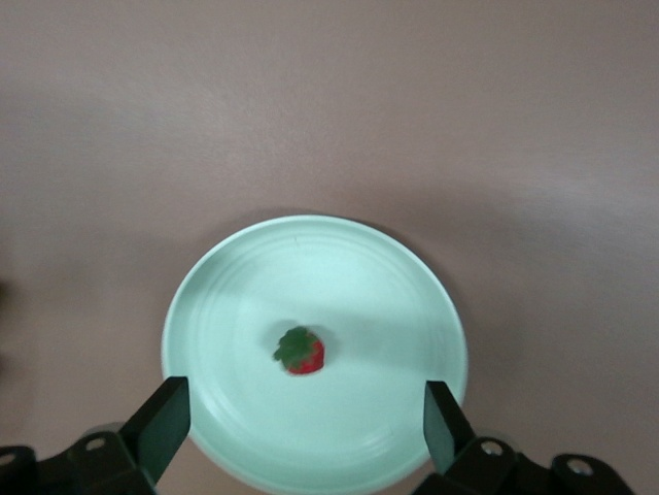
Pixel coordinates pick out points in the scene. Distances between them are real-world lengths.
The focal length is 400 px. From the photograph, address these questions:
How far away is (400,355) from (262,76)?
0.205 meters

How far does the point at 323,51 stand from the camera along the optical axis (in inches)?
9.74

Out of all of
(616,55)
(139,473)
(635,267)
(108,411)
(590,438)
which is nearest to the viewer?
(139,473)

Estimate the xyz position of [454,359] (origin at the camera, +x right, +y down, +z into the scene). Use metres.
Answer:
(0.079, 0.070, 0.258)

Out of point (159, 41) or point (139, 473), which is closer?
point (139, 473)

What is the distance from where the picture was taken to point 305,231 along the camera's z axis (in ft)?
0.840

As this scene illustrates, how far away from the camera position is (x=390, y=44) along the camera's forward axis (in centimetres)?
24.5

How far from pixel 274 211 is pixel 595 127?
0.691 feet

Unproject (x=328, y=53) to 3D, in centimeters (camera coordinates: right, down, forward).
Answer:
(-0.2, -12.4, 24.8)

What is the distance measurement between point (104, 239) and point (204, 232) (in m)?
0.073

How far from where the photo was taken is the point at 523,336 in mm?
275

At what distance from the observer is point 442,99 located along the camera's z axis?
0.249 metres

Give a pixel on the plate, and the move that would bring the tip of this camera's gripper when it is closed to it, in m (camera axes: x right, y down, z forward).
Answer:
[412, 299], offset (0.063, -0.031, 0.100)

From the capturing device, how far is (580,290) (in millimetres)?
266

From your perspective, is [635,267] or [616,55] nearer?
[616,55]

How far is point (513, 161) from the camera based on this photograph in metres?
0.253

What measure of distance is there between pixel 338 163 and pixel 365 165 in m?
0.017

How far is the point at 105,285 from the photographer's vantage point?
0.287 meters
